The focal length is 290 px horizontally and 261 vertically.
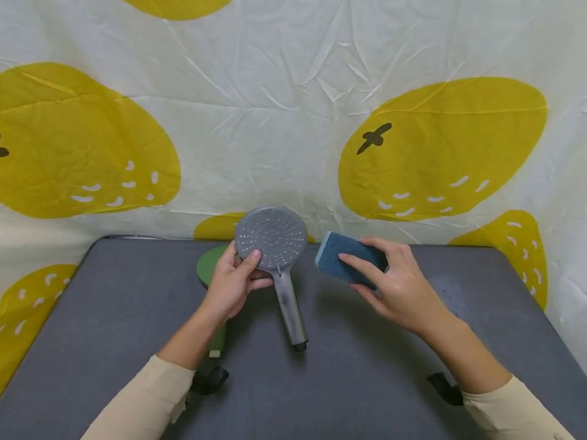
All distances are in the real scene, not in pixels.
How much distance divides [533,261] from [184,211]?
29.24 inches

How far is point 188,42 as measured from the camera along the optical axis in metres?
0.346

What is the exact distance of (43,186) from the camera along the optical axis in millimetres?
486

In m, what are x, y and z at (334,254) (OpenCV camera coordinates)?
(0.060, 0.056, 0.424)

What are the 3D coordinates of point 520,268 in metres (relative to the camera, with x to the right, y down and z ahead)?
(0.505, 0.119, 0.669)

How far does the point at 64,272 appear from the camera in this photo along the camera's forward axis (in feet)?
1.939

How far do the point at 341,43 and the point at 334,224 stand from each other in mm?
372

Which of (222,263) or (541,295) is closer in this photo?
(222,263)

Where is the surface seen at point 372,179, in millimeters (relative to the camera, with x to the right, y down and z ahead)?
(141, -81, 525)

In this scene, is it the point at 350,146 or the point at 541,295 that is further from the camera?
the point at 541,295

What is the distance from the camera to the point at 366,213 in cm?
60.5

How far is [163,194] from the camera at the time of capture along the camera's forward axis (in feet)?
1.925

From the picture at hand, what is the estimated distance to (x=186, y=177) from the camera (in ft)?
1.765

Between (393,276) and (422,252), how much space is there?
0.408m

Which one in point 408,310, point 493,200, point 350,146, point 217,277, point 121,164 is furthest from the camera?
point 493,200

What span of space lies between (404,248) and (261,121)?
29.0 cm

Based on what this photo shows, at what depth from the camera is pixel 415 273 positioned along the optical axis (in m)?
0.393

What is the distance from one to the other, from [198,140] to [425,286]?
41.6cm

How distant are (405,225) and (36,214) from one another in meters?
0.737

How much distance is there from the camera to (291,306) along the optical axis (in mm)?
456

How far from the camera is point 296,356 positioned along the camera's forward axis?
1.712ft

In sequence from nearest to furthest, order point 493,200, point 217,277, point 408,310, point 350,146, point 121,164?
1. point 408,310
2. point 217,277
3. point 350,146
4. point 121,164
5. point 493,200

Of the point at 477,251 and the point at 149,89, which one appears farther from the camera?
the point at 477,251
